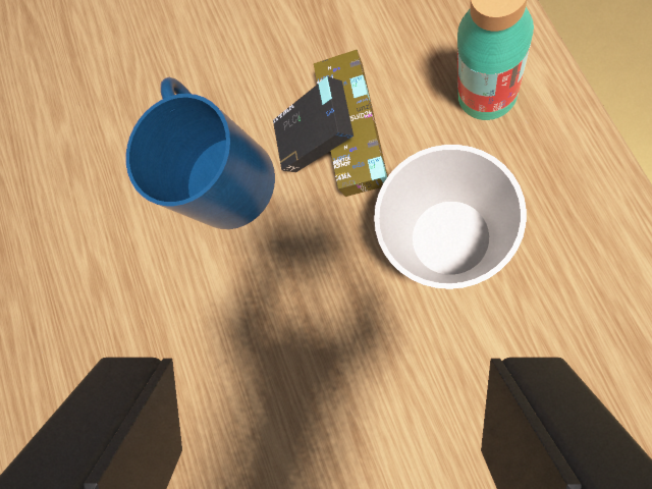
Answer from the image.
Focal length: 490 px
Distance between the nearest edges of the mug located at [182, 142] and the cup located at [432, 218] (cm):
10.7
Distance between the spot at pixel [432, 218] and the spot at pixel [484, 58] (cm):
12.1
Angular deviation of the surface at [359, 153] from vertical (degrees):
90
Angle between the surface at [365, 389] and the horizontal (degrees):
0
